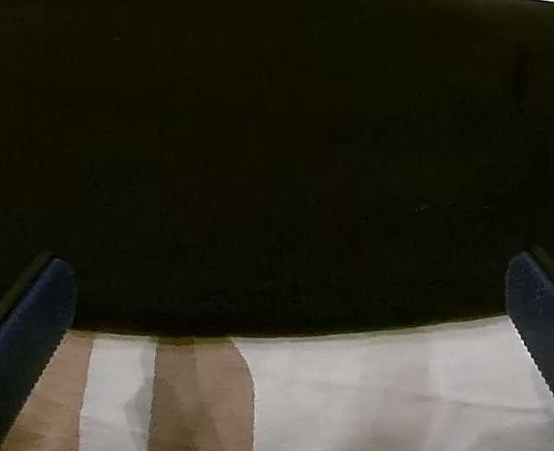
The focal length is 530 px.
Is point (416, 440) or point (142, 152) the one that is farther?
point (142, 152)

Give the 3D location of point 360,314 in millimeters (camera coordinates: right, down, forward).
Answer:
(23, 26, 148)

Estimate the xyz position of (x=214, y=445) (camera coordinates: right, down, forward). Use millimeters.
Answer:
(-16, 58, 129)

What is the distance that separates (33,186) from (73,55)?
7.2 centimetres

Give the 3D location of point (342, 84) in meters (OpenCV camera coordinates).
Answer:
(0.026, -0.055, 0.200)

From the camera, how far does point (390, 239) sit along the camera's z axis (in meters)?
0.161

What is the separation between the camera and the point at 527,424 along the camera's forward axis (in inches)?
5.00

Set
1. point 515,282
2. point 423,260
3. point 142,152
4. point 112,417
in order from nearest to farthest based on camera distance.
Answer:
point 515,282, point 112,417, point 423,260, point 142,152

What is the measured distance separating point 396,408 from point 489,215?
0.233 feet

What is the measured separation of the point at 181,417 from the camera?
13.3cm

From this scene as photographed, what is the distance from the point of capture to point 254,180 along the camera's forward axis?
0.175 meters

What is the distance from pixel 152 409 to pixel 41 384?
0.034 m

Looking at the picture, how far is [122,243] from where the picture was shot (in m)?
0.162

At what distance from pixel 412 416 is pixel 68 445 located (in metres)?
0.091

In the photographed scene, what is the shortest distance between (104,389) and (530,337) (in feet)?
0.353

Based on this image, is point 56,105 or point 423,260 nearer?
point 423,260

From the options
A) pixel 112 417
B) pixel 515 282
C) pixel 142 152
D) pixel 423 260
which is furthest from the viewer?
pixel 142 152

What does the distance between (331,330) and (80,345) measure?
7.2 centimetres

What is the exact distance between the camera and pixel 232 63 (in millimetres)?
208

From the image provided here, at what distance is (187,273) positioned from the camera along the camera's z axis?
156mm

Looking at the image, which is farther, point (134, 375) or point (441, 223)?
point (441, 223)

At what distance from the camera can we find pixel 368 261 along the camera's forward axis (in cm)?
15.8

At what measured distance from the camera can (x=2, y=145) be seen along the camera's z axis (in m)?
0.184
